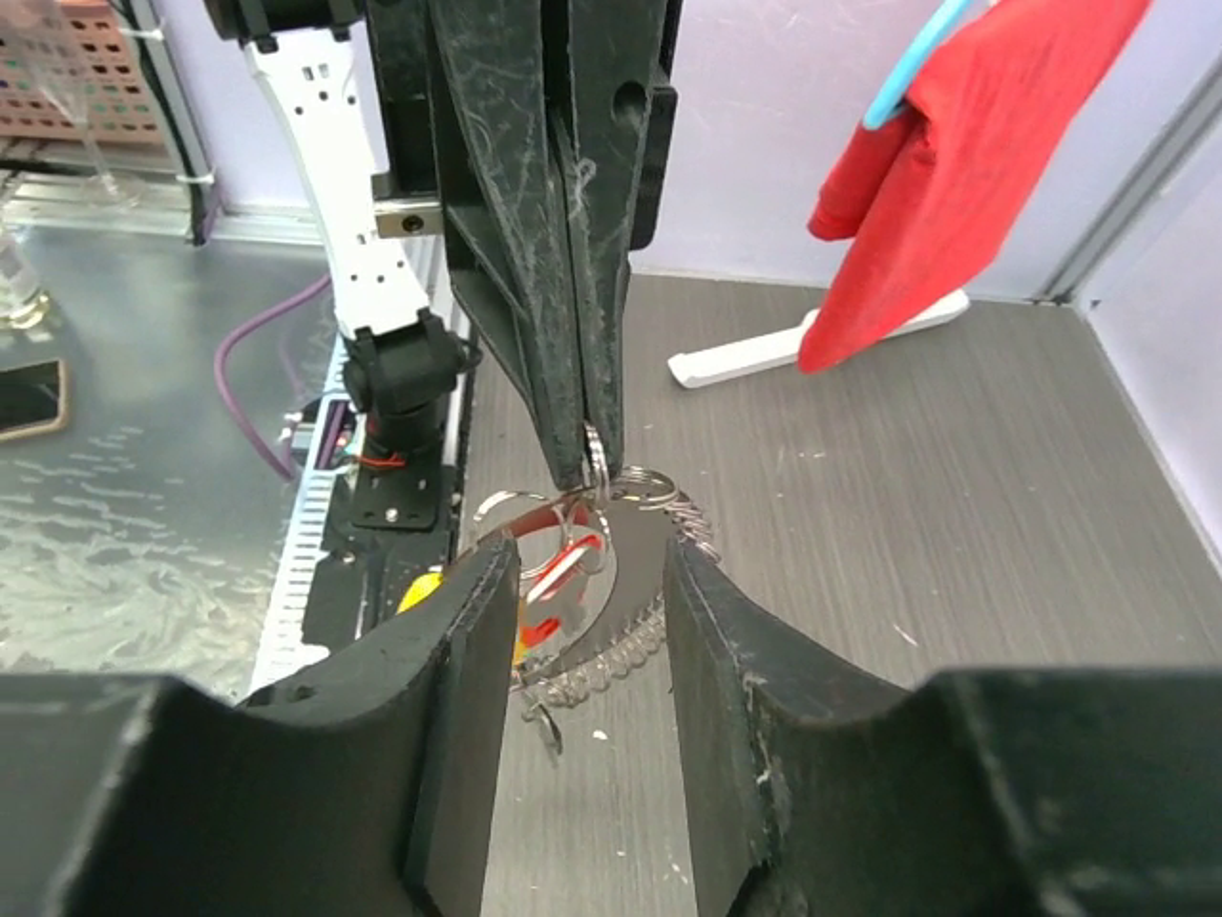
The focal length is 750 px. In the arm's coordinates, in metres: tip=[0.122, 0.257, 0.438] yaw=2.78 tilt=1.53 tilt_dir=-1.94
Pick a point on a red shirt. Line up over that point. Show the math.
Red shirt: at (930, 190)
Spot straight below the gripper: (499, 889)
Gap right in the picture ~ 0.219 m
Gap up in the picture ~ 0.330 m
Picture right, in the arm's axes = (cos(yaw), sin(yaw)) = (cos(2.78), sin(2.78)) = (-0.935, 0.354)
Picture up, in the arm's axes = (-sin(yaw), cos(yaw)) = (-0.354, -0.935)
Move = gap right * picture right + gap up * picture up = 0.219 * (-0.935, 0.354) + 0.330 * (-0.354, -0.935) = (-0.322, -0.231) m
Goal = tip + move = (0.122, 0.257) + (-0.322, -0.231) = (-0.200, 0.026) m
Distance to move = sqrt((-0.322)**2 + (-0.231)**2) = 0.396 m
Lined up to begin with (within 0.02 m)? 0.396 >= 0.02, so no
